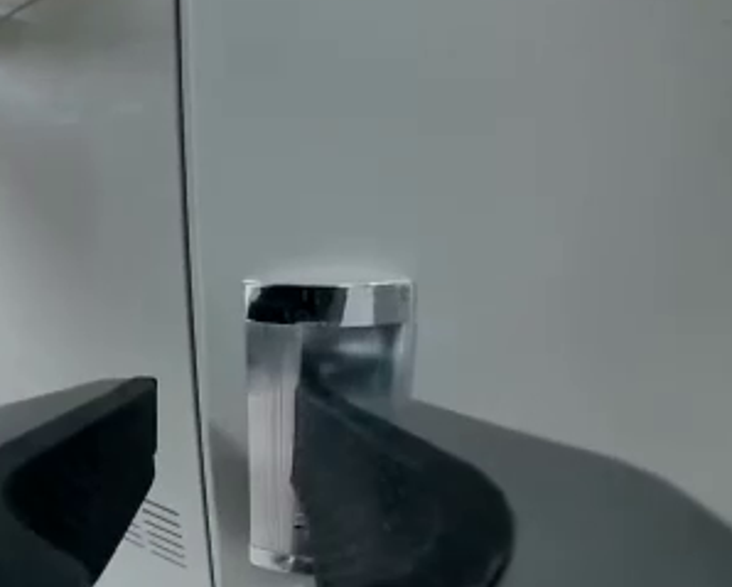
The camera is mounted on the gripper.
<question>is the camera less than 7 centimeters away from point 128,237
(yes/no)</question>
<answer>No</answer>
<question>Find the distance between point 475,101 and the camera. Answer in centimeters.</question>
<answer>12.4 centimeters</answer>
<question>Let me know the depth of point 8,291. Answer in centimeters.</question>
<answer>17.1 centimeters</answer>
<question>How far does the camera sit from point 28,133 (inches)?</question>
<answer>5.4 inches</answer>
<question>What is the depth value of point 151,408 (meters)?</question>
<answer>0.092 meters</answer>
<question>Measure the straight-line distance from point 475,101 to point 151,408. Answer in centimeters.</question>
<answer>14.2 centimeters</answer>
